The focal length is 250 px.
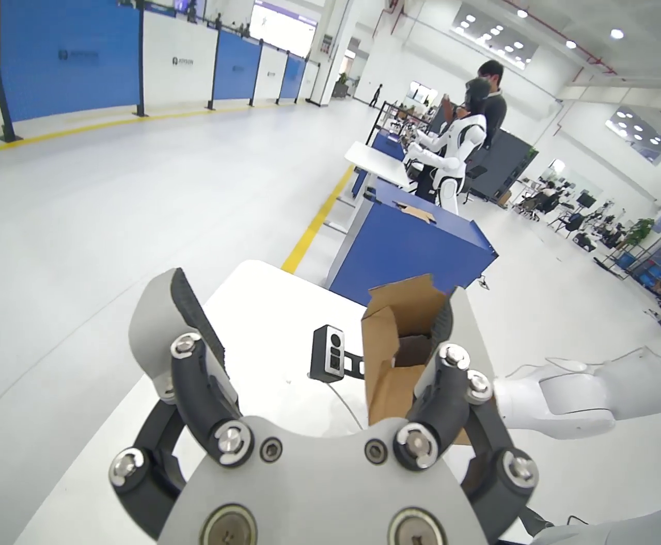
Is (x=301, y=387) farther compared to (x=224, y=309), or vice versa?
(x=224, y=309)

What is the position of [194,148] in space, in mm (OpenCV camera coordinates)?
(-1439, -1470, 2716)

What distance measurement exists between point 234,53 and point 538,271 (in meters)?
5.87

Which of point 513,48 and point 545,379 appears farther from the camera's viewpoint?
point 513,48

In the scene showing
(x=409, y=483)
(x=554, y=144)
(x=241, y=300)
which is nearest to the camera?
(x=409, y=483)

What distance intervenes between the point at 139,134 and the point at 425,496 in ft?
11.70

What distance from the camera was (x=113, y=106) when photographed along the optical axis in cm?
253.9

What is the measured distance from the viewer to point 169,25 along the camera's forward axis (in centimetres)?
261.3

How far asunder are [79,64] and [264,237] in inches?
96.73

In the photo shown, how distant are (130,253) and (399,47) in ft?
24.92

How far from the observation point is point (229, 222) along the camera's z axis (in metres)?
1.97

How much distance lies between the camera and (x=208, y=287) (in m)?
1.46

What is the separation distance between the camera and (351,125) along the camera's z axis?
5.87 meters

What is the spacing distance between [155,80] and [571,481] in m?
5.52

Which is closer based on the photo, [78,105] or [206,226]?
[206,226]

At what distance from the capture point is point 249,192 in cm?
242.9

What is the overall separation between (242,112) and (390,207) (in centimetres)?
465.1

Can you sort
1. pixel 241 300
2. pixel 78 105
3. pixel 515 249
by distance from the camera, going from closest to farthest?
pixel 241 300 → pixel 78 105 → pixel 515 249

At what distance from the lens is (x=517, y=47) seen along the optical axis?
16.736ft

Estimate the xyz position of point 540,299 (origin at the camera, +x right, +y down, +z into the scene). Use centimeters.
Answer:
(282.1, 26.2, 305.0)

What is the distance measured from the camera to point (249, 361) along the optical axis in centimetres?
48.9

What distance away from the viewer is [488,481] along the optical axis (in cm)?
6.1

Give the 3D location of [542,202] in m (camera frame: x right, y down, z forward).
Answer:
(5.179, -1.801, 5.515)
